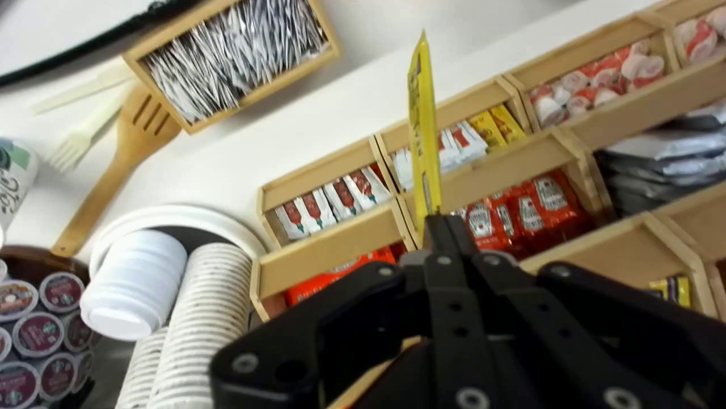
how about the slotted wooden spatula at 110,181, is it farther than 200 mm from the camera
Yes
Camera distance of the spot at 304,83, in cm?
46.8 cm
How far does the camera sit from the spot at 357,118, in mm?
503 mm
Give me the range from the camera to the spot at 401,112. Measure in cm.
50.6 cm
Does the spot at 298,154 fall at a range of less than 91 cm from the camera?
Yes
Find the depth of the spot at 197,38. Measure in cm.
36.3 cm
